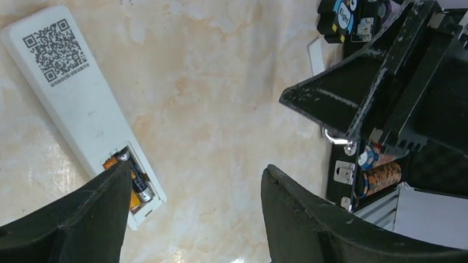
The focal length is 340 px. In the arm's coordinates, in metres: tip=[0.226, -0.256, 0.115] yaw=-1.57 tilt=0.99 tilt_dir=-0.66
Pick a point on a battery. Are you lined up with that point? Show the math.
Battery: at (140, 187)
Going straight down, the gripper lands at: (102, 145)
Offset right in the picture ≈ 0.029 m
Offset up in the picture ≈ -0.034 m
Picture right, in the arm's axes = (cos(yaw), sin(yaw)) = (cos(-1.57), sin(-1.57)) = (0.001, -1.000)
Picture up, in the arm's axes = (-sin(yaw), cos(yaw)) = (1.000, 0.001)
Move = offset right * picture right + offset up * picture up = 0.029 * (0.001, -1.000) + (-0.034) * (1.000, 0.001) = (-0.034, -0.029) m
Goal = tip + move = (0.226, -0.256) + (-0.034, -0.029) = (0.192, -0.285) m
Length of the move = sqrt((-0.034)^2 + (-0.029)^2) = 0.045 m
Lined up (within 0.02 m)? 0.045 >= 0.02, so no
